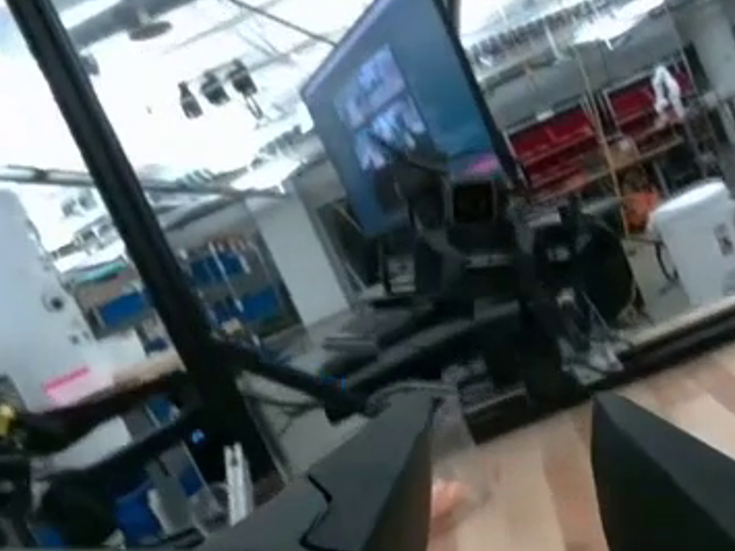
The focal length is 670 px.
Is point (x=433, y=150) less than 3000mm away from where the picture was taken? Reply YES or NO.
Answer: YES.
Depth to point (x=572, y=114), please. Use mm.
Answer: Maybe 4688mm.
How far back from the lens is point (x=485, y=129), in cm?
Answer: I'd estimate 113.5cm.
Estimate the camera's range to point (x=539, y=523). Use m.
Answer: Maybe 0.522m.
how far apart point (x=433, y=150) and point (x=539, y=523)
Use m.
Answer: Looks like 0.891m.
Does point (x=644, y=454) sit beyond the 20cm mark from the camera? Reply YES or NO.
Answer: NO.
